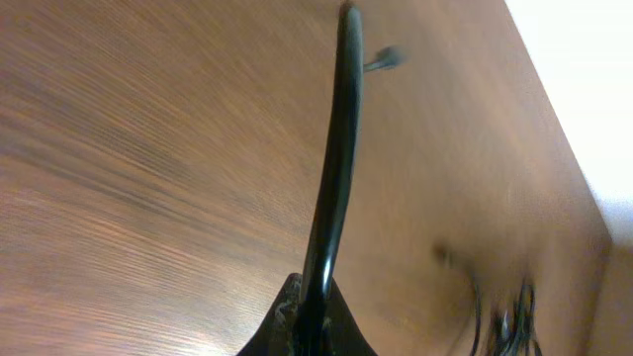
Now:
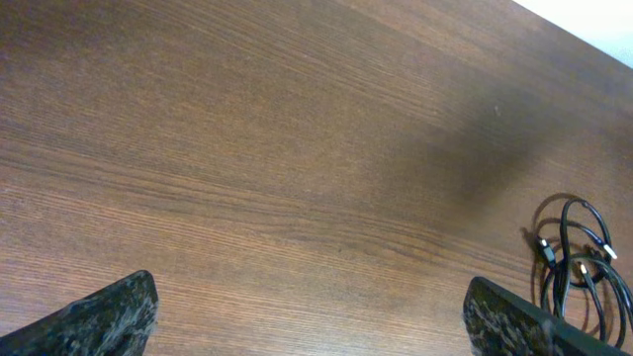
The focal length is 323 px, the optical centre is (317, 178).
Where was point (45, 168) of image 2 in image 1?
[86, 176]
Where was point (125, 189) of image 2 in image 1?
[185, 222]
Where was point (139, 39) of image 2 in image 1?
[248, 17]
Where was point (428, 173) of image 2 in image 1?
[453, 243]
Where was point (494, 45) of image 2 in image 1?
[527, 129]
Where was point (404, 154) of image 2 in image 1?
[442, 222]
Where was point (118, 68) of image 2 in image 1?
[213, 51]
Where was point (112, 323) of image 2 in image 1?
on the gripper
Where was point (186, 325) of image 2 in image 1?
out of view
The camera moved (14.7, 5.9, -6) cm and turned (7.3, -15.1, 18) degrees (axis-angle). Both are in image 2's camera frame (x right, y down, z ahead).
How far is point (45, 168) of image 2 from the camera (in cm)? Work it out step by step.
In image 1: (86, 176)
Lens distortion: small
Corrected for the turn = (86, 176) rotated by (-7.3, 15.1, -18) degrees = (207, 266)
Disparity in x = 207 - 45 = 162 px
Pixels from centre = 207 - 317 = -110 px
Depth = (focal length * move right - pixels from centre * move ahead) / disparity = (323 * 14.7 - (-110) * (-6)) / 162 = (4748.1 - 660) / 162 = 4088.1 / 162 = 25.2 cm
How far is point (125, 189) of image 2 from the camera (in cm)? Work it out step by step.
In image 1: (185, 222)
Lens distortion: small
Corrected for the turn = (185, 222) rotated by (-7.3, 15.1, -18) degrees = (298, 285)
Disparity in x = 298 - 125 = 173 px
Pixels from centre = 298 - 317 = -19 px
Depth = (focal length * move right - pixels from centre * move ahead) / disparity = (323 * 14.7 - (-19) * (-6)) / 173 = (4748.1 - 114) / 173 = 4634.1 / 173 = 26.8 cm
